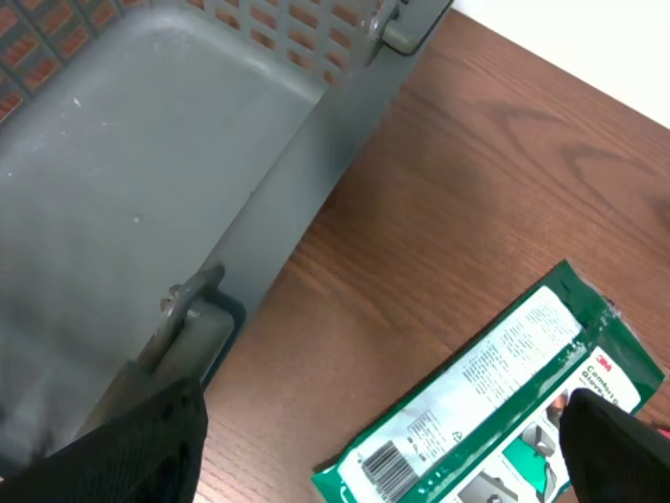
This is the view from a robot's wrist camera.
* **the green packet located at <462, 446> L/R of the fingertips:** right
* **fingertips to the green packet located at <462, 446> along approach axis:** 18.1 centimetres
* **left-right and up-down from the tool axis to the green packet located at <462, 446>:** right by 6.7 centimetres, then down by 22.2 centimetres
